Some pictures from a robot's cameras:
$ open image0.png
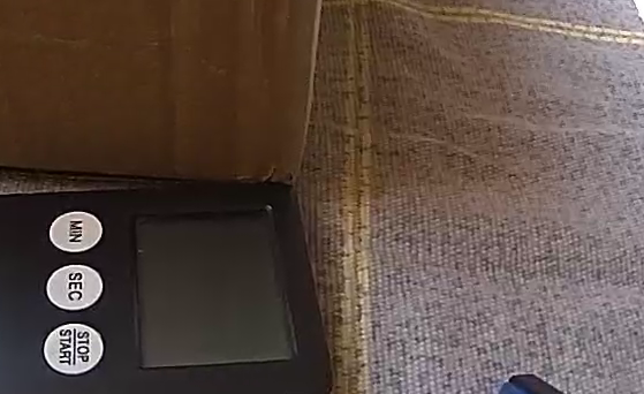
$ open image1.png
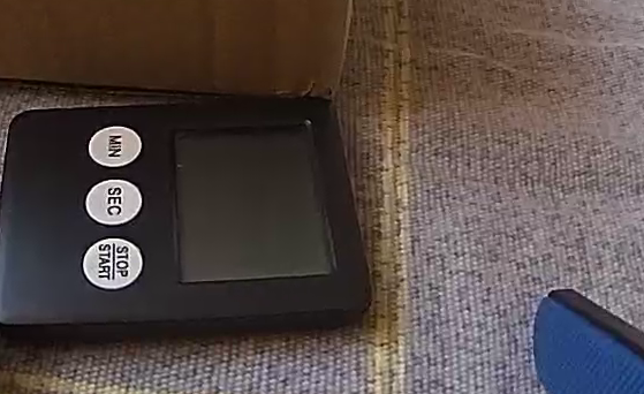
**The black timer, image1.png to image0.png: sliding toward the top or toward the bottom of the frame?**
Toward the bottom.

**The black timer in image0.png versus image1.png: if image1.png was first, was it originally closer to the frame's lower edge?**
No.

